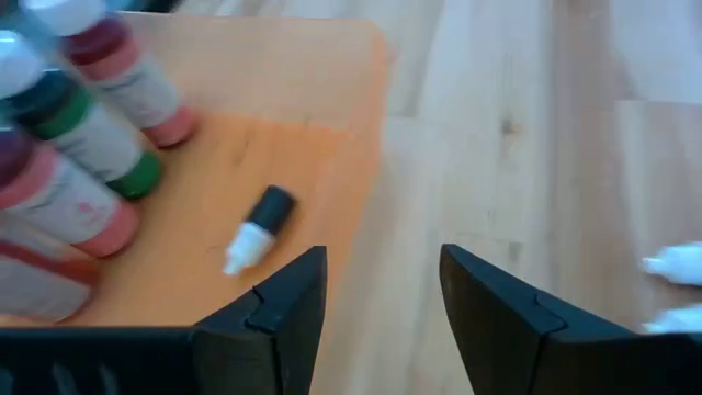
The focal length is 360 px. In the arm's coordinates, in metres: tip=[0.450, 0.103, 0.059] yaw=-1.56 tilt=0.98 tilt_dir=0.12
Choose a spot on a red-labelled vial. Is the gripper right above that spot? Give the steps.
Red-labelled vial: at (101, 48)
Spot straight below the gripper: (397, 319)
Error right in the image ≈ -0.132 m
Error up in the image ≈ 0.114 m
Image right, in the arm's axes = (cos(yaw), sin(yaw)) = (cos(-1.56), sin(-1.56)) = (0.011, -1.000)
Image up, in the arm's axes = (-sin(yaw), cos(yaw)) = (1.000, 0.011)
Move = error right × image right + error up × image up = -0.132 × (0.011, -1.000) + 0.114 × (1.000, 0.011) = (0.113, 0.133) m
Target = tip + move = (0.450, 0.103) + (0.113, 0.133) = (0.563, 0.236) m
Distance to move = √(0.113² + 0.133²) = 0.175 m
Lined up (within 0.02 m)? 0.175 ≥ 0.02, so no
